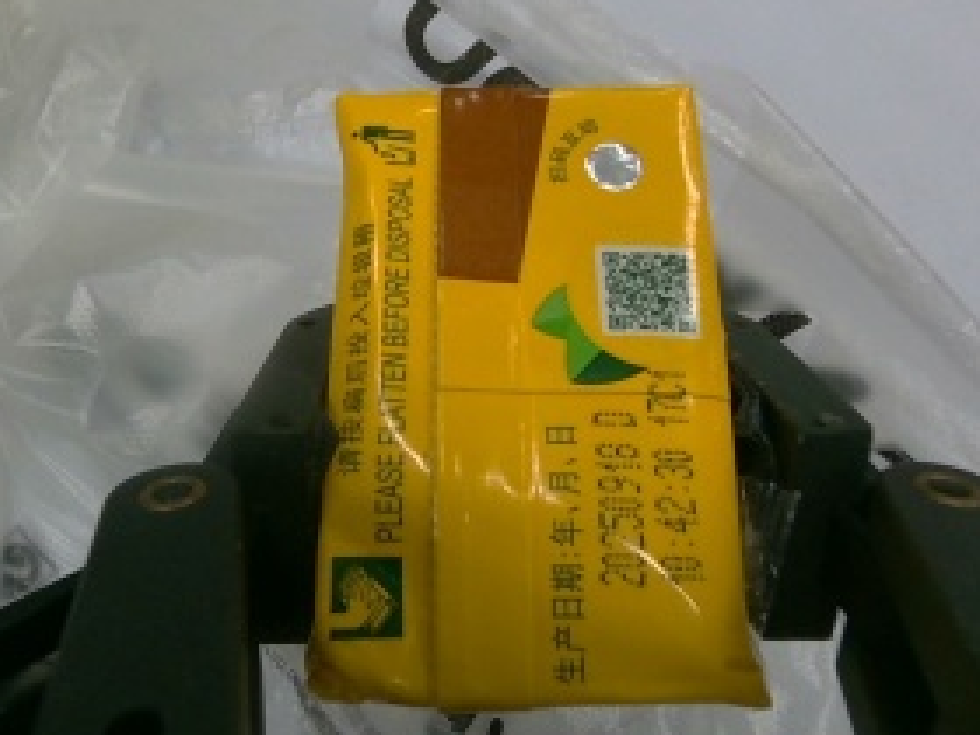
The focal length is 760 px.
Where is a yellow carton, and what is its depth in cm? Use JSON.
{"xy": [530, 572], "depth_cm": 7.3}
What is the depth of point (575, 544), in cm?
7.4
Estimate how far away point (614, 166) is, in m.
0.087
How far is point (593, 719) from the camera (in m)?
0.164
